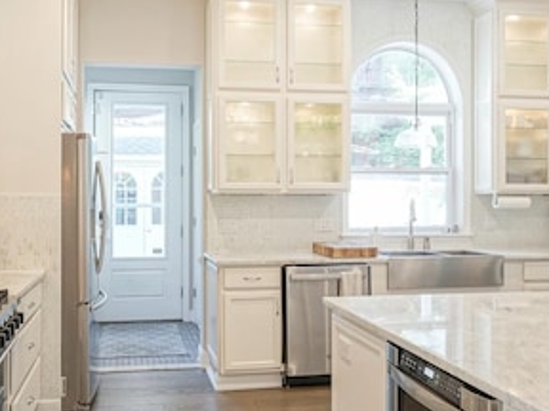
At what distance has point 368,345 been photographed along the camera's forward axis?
231 cm

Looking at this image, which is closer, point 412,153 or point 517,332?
point 517,332

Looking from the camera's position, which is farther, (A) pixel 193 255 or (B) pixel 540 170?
(A) pixel 193 255

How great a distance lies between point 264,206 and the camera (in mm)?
4909

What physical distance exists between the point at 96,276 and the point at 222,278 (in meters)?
0.84

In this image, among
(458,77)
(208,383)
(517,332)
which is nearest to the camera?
(517,332)

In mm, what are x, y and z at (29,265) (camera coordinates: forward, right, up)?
(3708, -1465, -357)

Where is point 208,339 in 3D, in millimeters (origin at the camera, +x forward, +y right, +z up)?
(4742, -499, -1007)

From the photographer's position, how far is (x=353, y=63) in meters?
5.14

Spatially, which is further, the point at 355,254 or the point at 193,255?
the point at 193,255

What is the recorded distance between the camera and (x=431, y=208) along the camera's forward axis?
539 centimetres

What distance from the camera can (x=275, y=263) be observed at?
4.33 m

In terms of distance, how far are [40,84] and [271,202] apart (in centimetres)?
199

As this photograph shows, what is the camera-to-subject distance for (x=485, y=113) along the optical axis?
16.9 feet

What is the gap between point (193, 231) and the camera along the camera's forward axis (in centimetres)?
607

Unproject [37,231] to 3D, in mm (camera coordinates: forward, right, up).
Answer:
(3706, -1420, -152)

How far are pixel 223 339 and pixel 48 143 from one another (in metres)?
1.73

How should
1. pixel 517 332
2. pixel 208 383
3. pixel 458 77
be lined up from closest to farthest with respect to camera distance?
pixel 517 332 → pixel 208 383 → pixel 458 77

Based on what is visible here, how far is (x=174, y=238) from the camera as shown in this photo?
6.47m

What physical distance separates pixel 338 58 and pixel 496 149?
1468 millimetres

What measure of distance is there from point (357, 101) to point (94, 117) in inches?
105

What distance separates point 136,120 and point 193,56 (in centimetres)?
173

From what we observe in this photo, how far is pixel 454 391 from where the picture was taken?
1.71 meters
